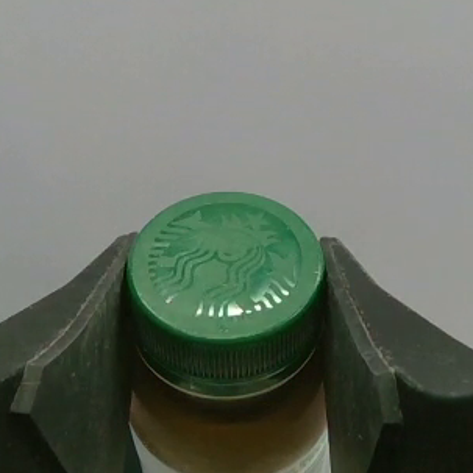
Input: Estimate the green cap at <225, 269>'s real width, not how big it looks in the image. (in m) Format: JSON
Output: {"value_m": 0.037}
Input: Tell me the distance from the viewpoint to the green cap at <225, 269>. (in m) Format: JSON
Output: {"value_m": 0.122}
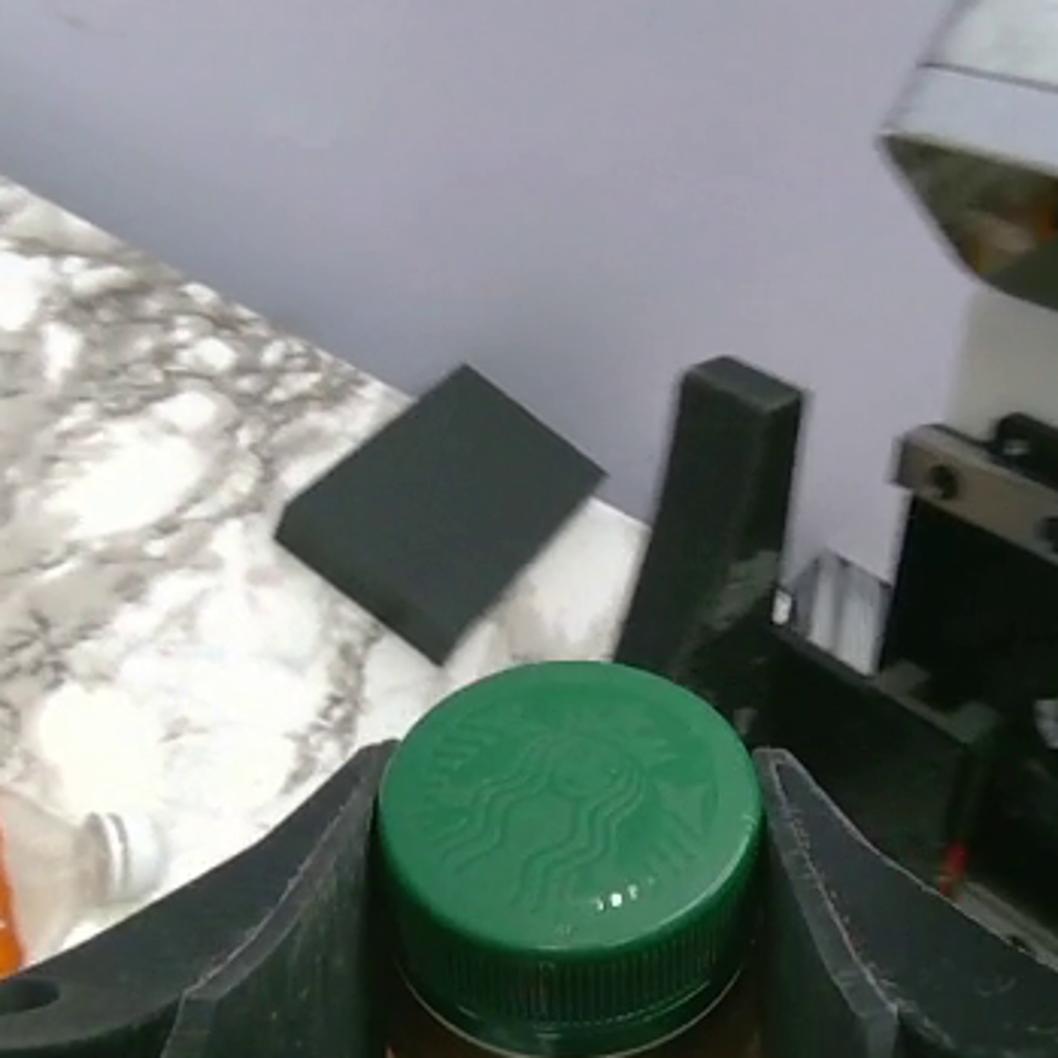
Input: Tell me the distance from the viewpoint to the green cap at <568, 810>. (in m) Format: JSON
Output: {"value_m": 0.121}
